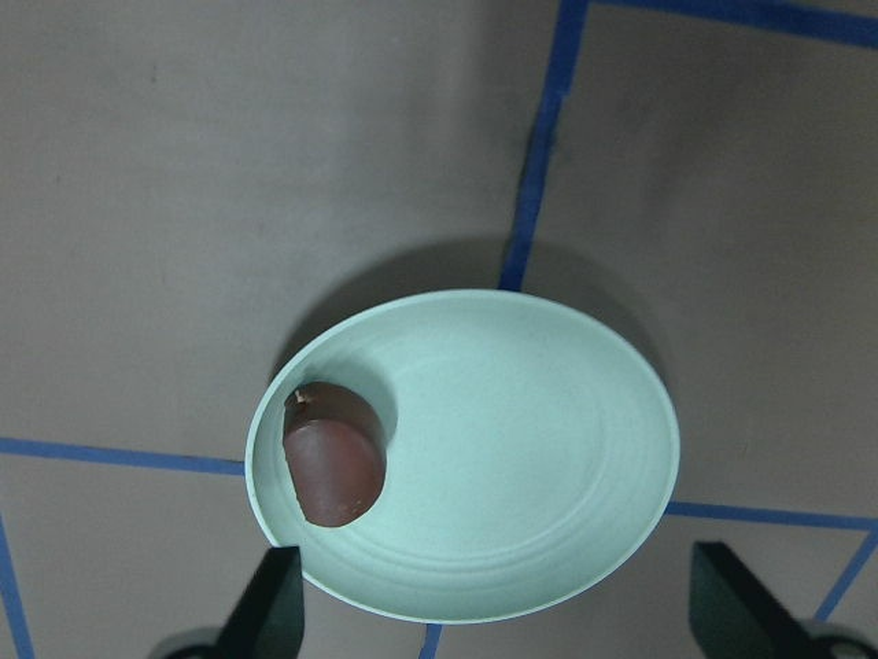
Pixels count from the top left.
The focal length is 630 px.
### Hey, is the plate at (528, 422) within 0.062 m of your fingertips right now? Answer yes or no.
No.

